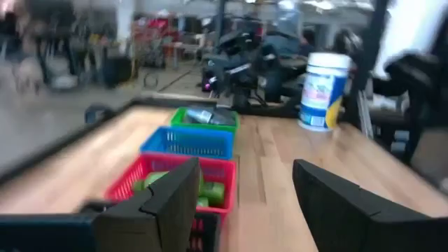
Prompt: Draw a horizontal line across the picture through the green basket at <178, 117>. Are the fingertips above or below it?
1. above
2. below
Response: 2

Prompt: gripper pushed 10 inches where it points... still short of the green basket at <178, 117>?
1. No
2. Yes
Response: 2

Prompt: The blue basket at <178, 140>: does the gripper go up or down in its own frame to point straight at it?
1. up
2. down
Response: 2

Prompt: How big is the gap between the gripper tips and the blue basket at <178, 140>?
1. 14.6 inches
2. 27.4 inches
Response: 1

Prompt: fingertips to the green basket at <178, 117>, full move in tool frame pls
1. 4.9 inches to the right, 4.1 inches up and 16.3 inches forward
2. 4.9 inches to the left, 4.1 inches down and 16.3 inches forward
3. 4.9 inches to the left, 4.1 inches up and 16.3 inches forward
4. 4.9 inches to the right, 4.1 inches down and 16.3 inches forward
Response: 2

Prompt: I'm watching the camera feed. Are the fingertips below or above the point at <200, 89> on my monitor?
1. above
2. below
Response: 2

